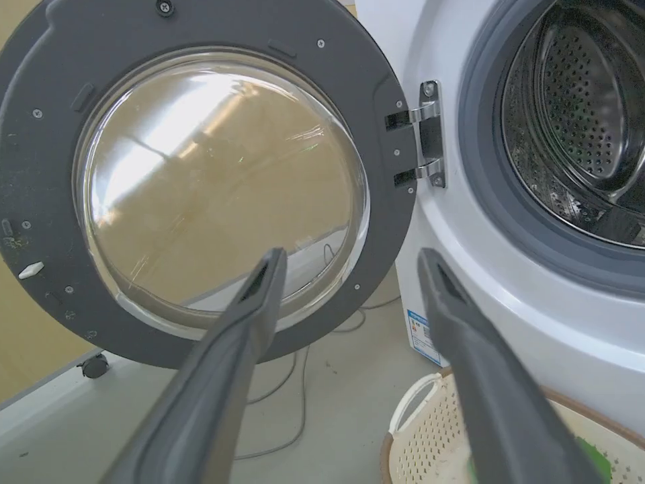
Say whether the spot at <5, 428> sits closer to the lens than the spot at <224, 350> does.
[1] No
[2] Yes
1

How far is the spot at <381, 162> from me, looking through this camera?
[1] 404 mm
[2] 216 mm
[3] 756 mm
[4] 115 mm
1

I'd like to know which is nearer the camera: the spot at <391, 313> or the spot at <445, 297>.
[1] the spot at <445, 297>
[2] the spot at <391, 313>
1

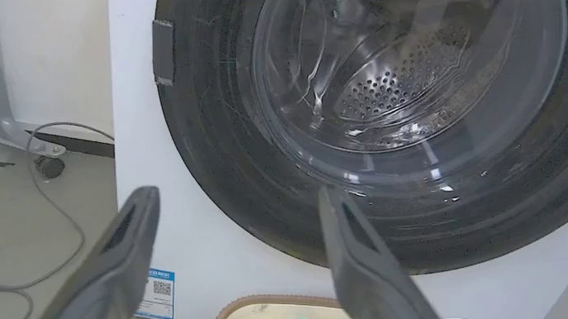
Say whether the spot at <374, 39> sits closer to the lens than the spot at <38, 197> does.
[1] No
[2] Yes
2

How far is the spot at <72, 91> from me, looking through this camera?
[1] 1016 mm
[2] 493 mm
[3] 239 mm
[4] 116 mm
1

I'd like to know which is nearer the camera: the spot at <165, 318> or the spot at <292, 45>.
[1] the spot at <165, 318>
[2] the spot at <292, 45>
2

